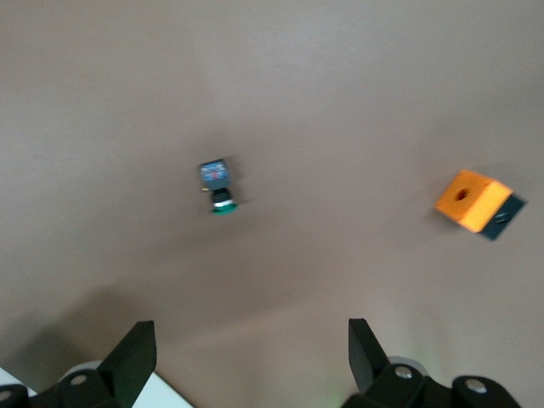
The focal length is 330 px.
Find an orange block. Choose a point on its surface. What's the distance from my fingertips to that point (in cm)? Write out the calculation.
Where the fingertips would meet: at (252, 325), depth: about 16.4 cm
Orange block: at (473, 199), depth: about 46.2 cm
Forward = object depth - fingertip depth = 46.2 - 16.4 = 29.8 cm
Right of the fingertips: about 29.2 cm
Down from the fingertips: about -6.8 cm
Straight-line distance = sqrt(forward^2 + right^2 + down^2) = sqrt(29.8^2 + 29.2^2 + (-6.8)^2) = 42.3 cm
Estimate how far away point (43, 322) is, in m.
0.569
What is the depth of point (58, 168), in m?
0.487
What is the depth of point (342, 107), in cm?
47.6
